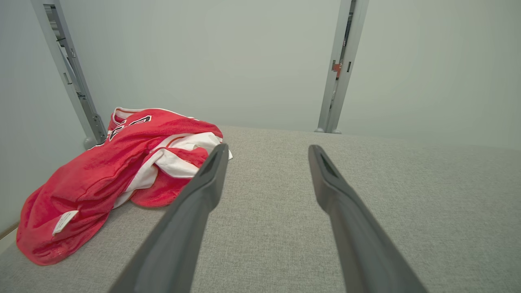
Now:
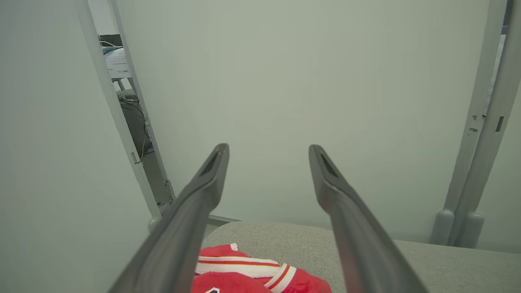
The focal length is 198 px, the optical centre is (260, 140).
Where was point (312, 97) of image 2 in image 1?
[231, 39]
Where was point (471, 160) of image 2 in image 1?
[332, 91]
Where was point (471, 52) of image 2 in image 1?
[333, 14]
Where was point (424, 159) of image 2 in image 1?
[305, 91]
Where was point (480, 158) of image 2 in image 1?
[337, 91]
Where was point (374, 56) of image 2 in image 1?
[274, 10]
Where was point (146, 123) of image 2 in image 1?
[76, 54]
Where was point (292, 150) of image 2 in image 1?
[217, 84]
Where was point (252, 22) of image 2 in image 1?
out of view
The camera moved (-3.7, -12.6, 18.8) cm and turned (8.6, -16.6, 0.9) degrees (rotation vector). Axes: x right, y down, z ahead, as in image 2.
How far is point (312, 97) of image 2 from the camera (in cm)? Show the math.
Same point in image 1: (231, 39)
Lens distortion: small
With the camera's turn undone = (231, 39) rotated by (-8.6, 16.6, -0.9) degrees = (288, 74)
Disparity in x = 288 - 312 = -24 px
Pixels from centre = 288 - 260 = 28 px
Depth = (focal length * move right - pixels from centre * move ahead) / disparity = (198 * (-3.7) - 28 * 18.8) / (-24) = (-732.6 - 526.4) / (-24) = -1259 / (-24) = 52.5 cm
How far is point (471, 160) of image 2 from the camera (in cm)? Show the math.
Same point in image 1: (332, 91)
Lens distortion: too large to triangulate
Depth by eye ~ 44.0 cm
